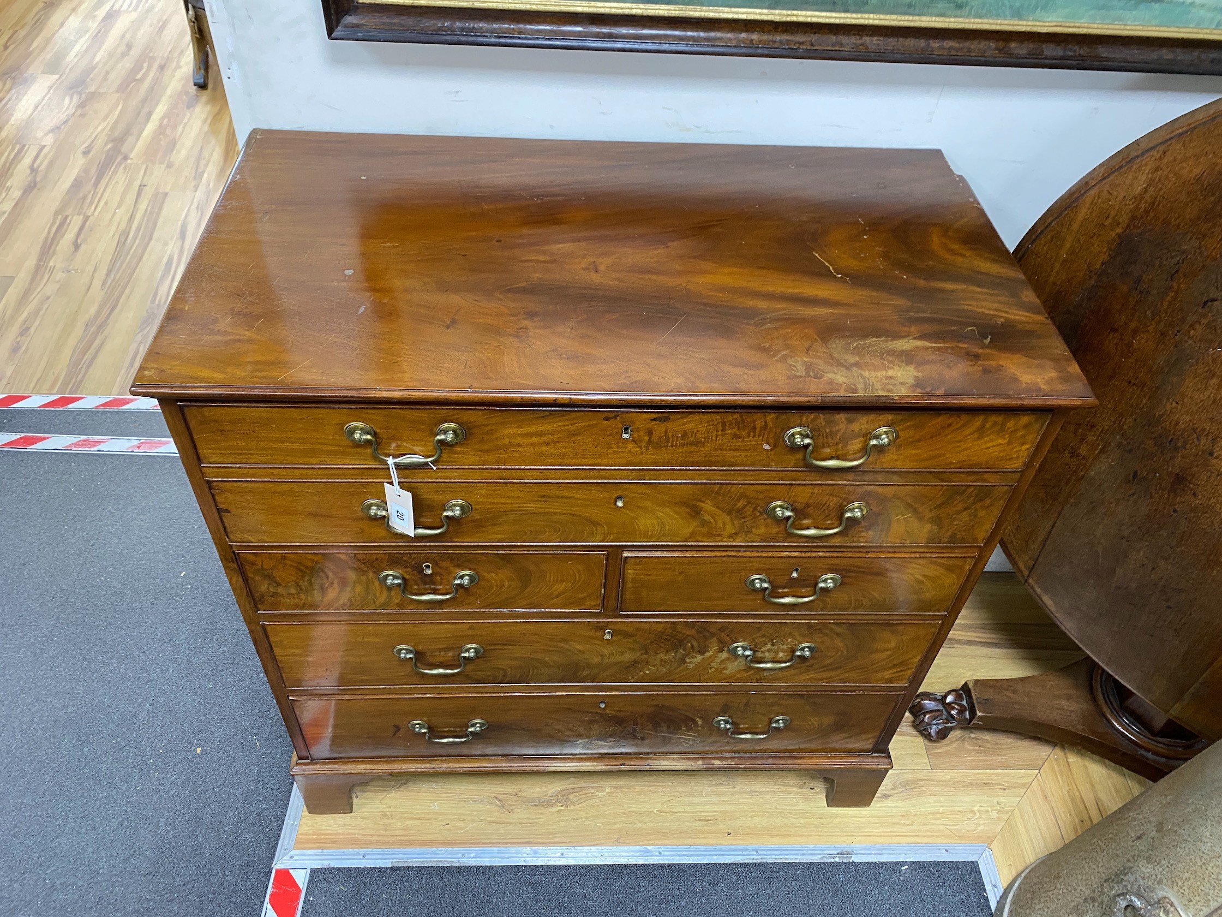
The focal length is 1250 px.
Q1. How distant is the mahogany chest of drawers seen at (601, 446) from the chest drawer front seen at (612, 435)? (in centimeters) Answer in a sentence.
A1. The mahogany chest of drawers seen at (601, 446) lies at a distance from the chest drawer front seen at (612, 435) of about 2.0 cm.

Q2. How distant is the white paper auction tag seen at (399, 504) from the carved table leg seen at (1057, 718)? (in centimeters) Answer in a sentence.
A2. The white paper auction tag seen at (399, 504) lies at a distance from the carved table leg seen at (1057, 718) of about 111.4 cm.

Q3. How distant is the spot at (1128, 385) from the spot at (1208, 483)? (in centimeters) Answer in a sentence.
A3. The spot at (1128, 385) lies at a distance from the spot at (1208, 483) of about 14.9 cm.

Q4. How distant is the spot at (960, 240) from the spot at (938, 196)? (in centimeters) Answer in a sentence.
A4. The spot at (960, 240) lies at a distance from the spot at (938, 196) of about 9.5 cm.

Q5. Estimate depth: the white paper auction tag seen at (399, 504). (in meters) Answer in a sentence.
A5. The estimated depth of the white paper auction tag seen at (399, 504) from the camera is 1.334 m.

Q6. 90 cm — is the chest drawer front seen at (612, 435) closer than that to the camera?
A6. No

